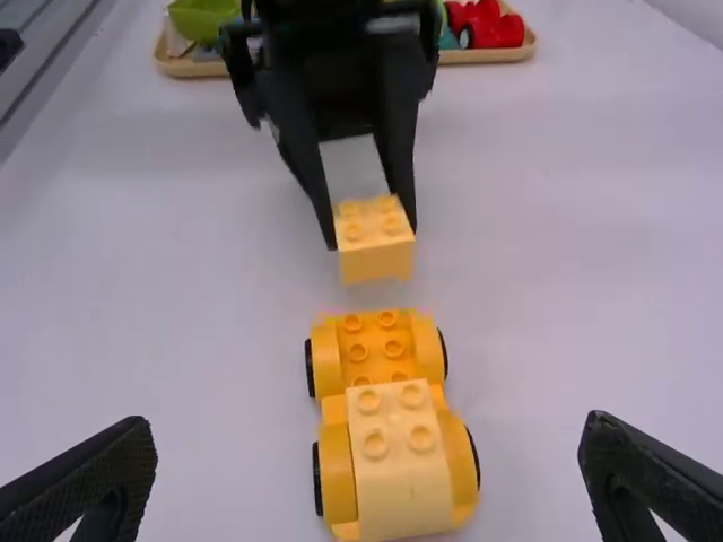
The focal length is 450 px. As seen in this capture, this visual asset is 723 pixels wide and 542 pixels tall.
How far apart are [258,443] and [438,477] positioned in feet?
0.273

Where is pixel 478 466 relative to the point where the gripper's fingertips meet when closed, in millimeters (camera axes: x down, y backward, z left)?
(37, -71, -43)

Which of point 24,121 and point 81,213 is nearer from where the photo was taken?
point 81,213

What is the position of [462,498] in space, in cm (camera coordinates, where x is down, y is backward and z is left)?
(7.6, -15.1, -3.4)

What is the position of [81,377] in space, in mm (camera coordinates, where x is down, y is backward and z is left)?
(48, -210, 134)

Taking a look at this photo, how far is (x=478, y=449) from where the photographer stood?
0.618 ft

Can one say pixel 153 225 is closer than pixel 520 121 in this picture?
Yes

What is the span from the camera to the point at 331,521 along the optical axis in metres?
0.148

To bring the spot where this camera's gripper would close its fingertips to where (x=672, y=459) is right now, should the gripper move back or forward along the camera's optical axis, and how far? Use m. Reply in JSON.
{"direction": "back", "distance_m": 0.026}

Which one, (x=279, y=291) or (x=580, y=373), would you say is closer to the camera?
(x=580, y=373)

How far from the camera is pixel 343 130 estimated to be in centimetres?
24.1

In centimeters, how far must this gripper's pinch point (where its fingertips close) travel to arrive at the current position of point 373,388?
6.7

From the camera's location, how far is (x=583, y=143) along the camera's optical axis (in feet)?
1.120

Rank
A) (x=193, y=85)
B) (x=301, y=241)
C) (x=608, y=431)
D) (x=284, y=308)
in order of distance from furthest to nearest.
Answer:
(x=193, y=85), (x=301, y=241), (x=284, y=308), (x=608, y=431)

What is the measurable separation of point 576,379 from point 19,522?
21.2 cm

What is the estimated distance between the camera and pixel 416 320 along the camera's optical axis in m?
0.198

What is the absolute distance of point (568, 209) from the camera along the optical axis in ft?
0.955

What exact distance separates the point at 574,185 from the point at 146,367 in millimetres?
290

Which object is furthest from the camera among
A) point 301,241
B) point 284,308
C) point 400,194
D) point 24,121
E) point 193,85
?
point 193,85

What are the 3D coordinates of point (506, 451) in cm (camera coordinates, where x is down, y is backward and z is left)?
(7.5, -18.8, -6.1)

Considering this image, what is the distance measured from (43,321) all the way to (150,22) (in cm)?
41.8

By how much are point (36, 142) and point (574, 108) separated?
1.434 feet

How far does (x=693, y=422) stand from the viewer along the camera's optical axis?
19.6 cm

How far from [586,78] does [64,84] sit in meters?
0.483

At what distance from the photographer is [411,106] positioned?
7.63 inches

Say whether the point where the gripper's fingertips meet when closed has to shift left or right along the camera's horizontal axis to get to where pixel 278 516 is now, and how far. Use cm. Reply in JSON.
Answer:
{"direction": "left", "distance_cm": 3.4}

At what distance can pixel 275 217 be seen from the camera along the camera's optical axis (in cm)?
28.5
